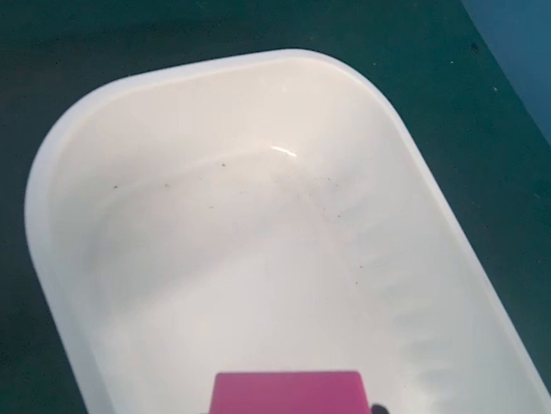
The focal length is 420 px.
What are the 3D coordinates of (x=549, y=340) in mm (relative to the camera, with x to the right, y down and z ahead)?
(184, 83, 285)

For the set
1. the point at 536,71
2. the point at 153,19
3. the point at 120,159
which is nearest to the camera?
the point at 120,159

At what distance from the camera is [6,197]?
6.82 inches

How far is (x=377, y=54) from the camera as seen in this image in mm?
299

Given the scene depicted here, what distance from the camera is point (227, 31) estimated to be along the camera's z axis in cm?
24.8

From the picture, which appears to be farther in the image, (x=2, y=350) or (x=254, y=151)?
(x=254, y=151)

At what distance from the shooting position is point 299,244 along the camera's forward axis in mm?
222

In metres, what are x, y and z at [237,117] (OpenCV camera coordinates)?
(-0.017, -0.037, 0.191)

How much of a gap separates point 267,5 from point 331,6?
0.053 metres

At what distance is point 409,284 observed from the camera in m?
0.208

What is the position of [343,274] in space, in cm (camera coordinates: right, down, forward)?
(3.7, 3.4, 22.8)

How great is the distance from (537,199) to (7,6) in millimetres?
366

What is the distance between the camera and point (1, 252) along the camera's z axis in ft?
0.547

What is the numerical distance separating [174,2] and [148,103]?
117 mm

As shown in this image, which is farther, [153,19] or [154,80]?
[153,19]

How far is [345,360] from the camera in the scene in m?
0.215

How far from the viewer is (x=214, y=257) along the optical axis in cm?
20.0

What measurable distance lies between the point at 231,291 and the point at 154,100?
0.294ft

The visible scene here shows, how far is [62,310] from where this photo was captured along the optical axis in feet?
0.373

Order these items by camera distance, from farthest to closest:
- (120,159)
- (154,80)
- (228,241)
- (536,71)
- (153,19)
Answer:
(536,71)
(153,19)
(228,241)
(120,159)
(154,80)

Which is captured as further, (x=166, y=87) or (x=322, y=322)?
(x=322, y=322)

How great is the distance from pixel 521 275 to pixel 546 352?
0.047 metres

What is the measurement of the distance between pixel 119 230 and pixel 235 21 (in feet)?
0.462
